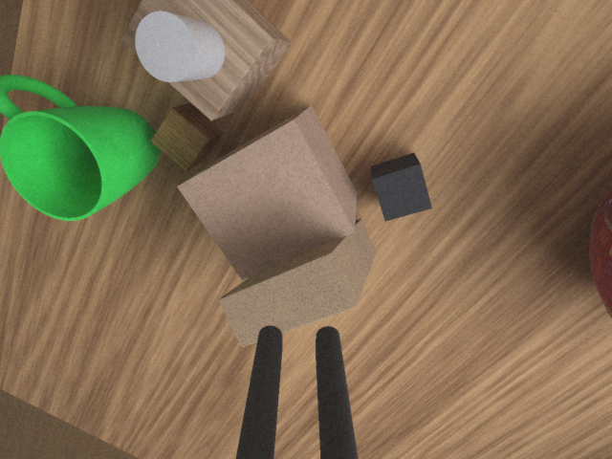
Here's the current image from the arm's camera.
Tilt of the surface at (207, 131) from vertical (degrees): 1
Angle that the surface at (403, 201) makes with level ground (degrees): 0
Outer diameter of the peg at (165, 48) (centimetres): 3
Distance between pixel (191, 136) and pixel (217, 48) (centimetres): 8
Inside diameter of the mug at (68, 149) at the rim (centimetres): 7
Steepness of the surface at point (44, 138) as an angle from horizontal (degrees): 87
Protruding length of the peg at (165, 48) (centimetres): 4
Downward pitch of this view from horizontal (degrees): 64
